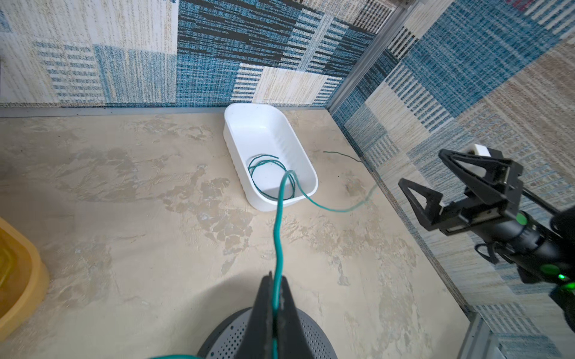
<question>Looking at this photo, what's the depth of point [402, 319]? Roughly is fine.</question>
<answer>0.44 m</answer>
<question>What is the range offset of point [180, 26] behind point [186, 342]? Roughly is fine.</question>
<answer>0.10 m</answer>
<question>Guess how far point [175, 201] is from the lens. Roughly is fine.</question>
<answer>0.36 m</answer>
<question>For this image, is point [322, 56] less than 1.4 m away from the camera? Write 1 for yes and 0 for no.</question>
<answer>1</answer>
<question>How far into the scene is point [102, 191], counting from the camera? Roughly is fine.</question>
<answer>0.32 m</answer>
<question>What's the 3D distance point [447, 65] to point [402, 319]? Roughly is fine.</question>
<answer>0.58 m</answer>
